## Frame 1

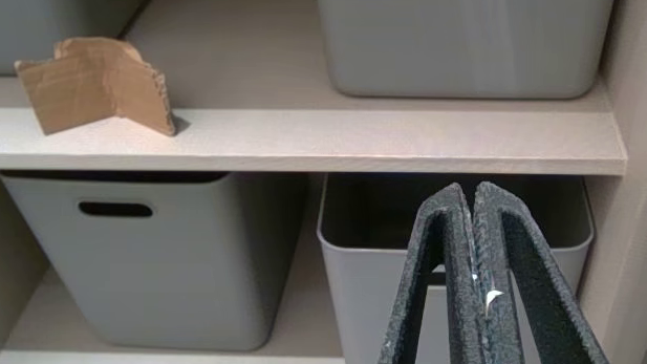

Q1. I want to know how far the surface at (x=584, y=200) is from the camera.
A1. 0.595 m

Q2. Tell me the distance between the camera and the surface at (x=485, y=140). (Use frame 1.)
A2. 0.532 m

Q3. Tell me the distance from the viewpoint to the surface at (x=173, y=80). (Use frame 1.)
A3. 0.639 m

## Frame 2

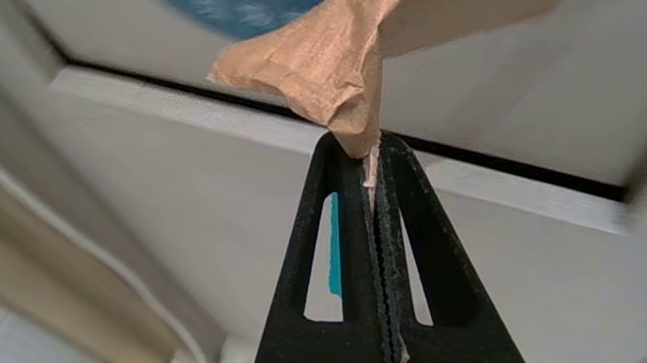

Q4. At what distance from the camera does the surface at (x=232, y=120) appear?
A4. 0.280 m

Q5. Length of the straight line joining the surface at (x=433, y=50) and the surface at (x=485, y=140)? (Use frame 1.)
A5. 0.084 m

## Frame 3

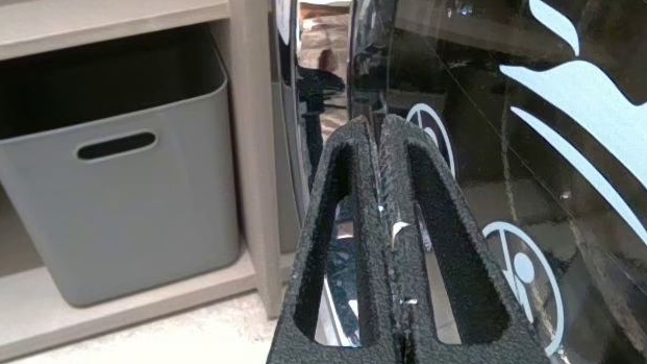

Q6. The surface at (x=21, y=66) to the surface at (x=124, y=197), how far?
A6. 0.278 m

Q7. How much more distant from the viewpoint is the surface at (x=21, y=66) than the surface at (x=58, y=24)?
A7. 0.276 m

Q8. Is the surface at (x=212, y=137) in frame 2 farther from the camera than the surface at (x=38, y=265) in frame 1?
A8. no

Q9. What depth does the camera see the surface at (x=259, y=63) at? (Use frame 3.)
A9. 0.596 m

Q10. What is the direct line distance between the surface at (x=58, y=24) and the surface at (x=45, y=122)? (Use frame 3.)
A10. 0.302 m

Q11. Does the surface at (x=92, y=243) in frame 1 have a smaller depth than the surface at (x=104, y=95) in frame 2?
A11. no

